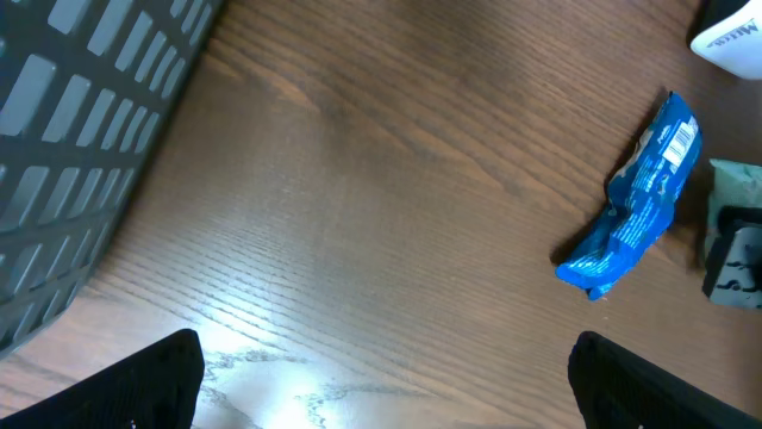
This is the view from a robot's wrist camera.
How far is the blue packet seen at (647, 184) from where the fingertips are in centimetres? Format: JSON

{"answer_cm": 30}

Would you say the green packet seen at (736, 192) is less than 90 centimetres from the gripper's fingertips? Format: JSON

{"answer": true}

